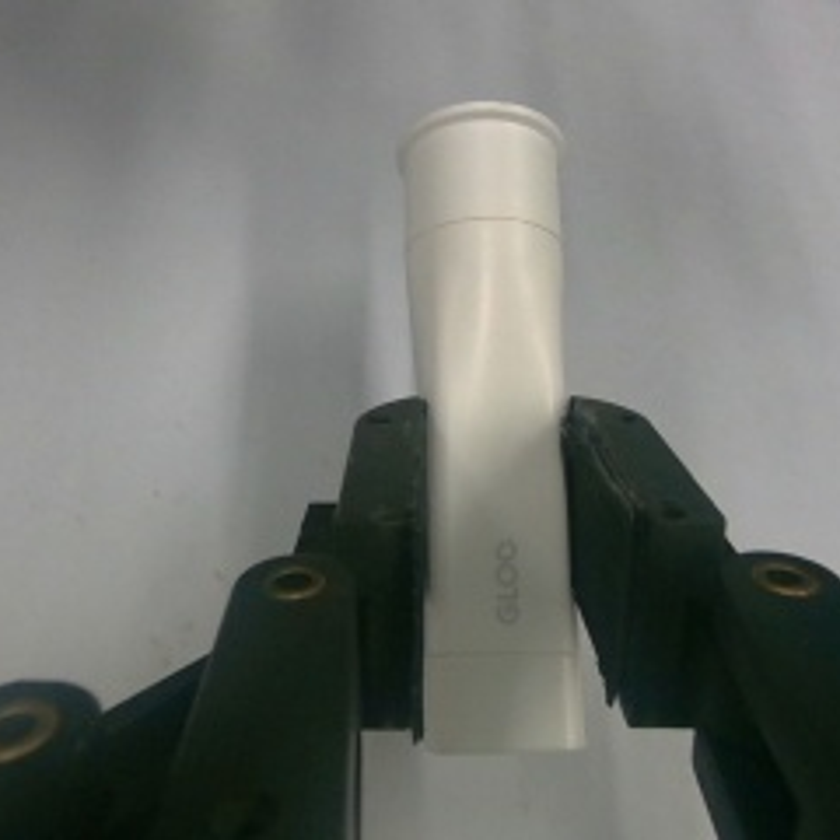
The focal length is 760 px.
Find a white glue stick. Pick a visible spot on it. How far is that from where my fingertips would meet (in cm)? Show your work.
Where the fingertips would meet: pixel (489, 463), depth: about 11.2 cm
White glue stick: pixel (477, 152), depth: about 11.0 cm
Ahead = object depth - fingertip depth = 11.0 - 11.2 = -0.2 cm
Right of the fingertips: about -0.2 cm
Down from the fingertips: about -4.5 cm
Straight-line distance = sqrt(ahead^2 + right^2 + down^2) = sqrt((-0.2)^2 + (-0.2)^2 + (-4.5)^2) = 4.5 cm
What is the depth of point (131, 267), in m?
0.148
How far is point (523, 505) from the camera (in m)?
0.094
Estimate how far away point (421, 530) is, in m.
0.084
